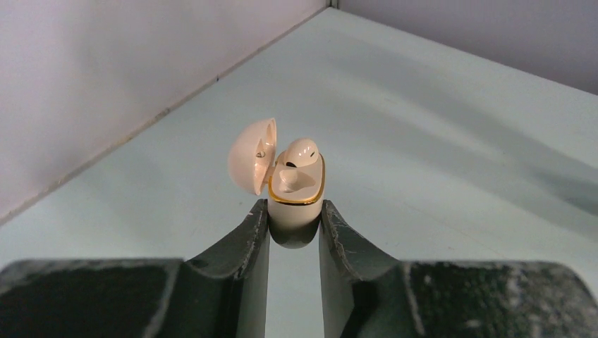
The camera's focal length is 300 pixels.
[request] Does a 3 centimetres opening suffice to grasp the earbud across its width?
[reply] yes
